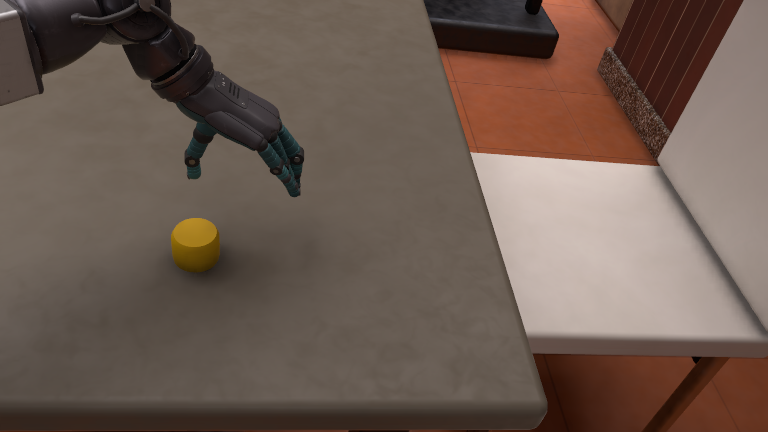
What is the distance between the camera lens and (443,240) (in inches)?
33.88

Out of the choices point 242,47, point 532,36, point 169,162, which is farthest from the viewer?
point 532,36

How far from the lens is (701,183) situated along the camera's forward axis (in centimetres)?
137.8

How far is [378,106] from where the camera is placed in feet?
3.54

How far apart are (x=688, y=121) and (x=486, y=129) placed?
1.06 metres

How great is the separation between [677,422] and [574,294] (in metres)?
0.66

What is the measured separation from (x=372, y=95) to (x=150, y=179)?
0.41m

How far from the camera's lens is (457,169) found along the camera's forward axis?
3.222 ft

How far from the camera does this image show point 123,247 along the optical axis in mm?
765

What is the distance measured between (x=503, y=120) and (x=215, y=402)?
6.744 feet

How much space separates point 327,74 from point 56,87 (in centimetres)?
42.5

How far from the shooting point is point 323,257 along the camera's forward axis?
0.80 m

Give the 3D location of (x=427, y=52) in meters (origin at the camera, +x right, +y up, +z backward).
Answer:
(0.083, 0.313, -1.245)

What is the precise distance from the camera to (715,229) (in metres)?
1.33

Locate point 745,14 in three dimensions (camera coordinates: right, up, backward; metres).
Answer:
(0.708, 0.395, -1.275)

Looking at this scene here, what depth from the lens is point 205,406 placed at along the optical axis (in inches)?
25.04

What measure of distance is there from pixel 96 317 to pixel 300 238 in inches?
9.93

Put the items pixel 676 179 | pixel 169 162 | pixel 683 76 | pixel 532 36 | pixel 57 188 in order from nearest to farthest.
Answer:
pixel 57 188 < pixel 169 162 < pixel 676 179 < pixel 683 76 < pixel 532 36

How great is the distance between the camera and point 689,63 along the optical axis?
231.9cm

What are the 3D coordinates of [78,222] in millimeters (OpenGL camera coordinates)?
(-368, -8, -783)

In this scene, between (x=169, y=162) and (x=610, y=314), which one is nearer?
(x=169, y=162)

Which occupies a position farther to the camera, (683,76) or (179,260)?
(683,76)

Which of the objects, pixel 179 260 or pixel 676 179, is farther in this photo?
pixel 676 179
